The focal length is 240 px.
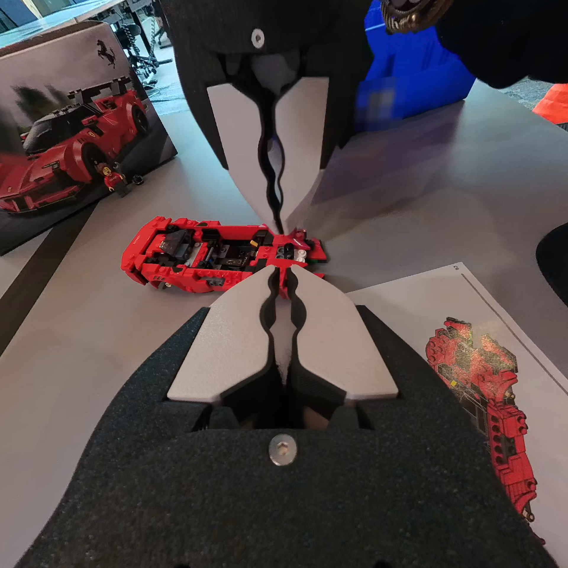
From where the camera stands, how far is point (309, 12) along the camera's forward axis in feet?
0.317

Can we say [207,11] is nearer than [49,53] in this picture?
Yes

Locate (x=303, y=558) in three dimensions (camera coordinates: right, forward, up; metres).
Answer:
(0.003, 0.037, -0.043)

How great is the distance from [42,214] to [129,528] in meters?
0.396

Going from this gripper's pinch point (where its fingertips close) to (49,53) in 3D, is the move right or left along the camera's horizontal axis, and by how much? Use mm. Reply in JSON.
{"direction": "left", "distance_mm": 238}

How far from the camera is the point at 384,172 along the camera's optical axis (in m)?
0.264

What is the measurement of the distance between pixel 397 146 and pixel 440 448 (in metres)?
0.329

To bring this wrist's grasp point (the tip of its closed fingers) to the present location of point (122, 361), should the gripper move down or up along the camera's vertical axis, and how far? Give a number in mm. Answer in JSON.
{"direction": "down", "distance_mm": 68}

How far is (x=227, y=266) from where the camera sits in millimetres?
212

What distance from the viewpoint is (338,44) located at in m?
0.104

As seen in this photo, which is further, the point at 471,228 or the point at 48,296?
the point at 48,296

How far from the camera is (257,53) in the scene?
0.109 meters

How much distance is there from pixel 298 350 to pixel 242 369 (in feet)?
0.061

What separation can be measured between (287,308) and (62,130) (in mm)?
333

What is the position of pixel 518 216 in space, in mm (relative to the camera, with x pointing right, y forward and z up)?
(198, 200, 57)

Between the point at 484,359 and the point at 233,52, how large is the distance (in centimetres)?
21.2

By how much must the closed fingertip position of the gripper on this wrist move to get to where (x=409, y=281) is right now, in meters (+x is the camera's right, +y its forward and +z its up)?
(0.096, 0.038, -0.007)

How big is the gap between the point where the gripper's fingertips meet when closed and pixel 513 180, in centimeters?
24.9

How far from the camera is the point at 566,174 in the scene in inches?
8.61

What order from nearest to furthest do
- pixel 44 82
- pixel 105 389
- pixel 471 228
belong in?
pixel 105 389
pixel 471 228
pixel 44 82

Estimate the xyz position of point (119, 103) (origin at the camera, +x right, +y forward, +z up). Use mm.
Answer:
(-204, 294, 223)

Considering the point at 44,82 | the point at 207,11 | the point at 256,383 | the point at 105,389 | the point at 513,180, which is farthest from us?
the point at 44,82

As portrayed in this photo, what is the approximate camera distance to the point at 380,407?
6.1cm

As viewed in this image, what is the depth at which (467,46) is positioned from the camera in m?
0.171

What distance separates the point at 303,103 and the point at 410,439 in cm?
14.2

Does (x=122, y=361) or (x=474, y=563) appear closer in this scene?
(x=474, y=563)

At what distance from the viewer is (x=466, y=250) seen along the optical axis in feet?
0.623
